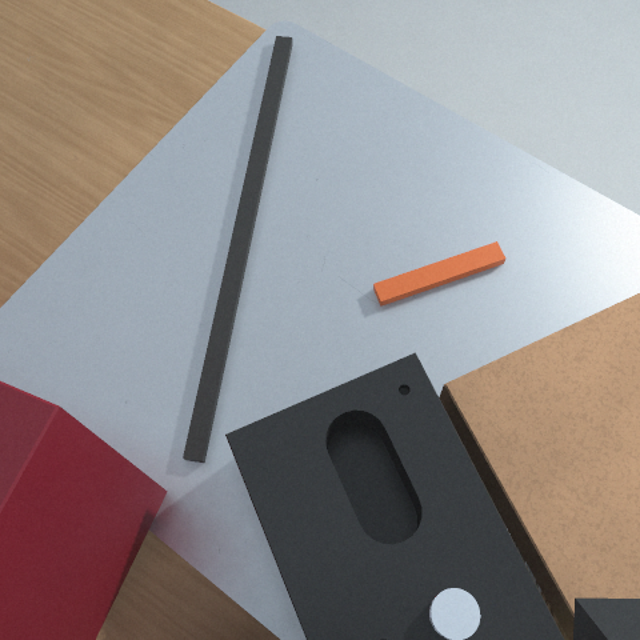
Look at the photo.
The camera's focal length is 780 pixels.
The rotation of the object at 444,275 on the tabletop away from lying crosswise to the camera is 20 deg.
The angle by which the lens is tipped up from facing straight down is 22 deg.
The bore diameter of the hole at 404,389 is 0.2 in.
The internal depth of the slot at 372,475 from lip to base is 0.9 in.
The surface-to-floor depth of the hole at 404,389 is 0.2 in.
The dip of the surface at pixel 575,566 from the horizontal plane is 0 deg.
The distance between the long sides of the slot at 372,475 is 1.0 in.
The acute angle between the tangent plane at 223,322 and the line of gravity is 89 deg.
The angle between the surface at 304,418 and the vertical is 90 deg.
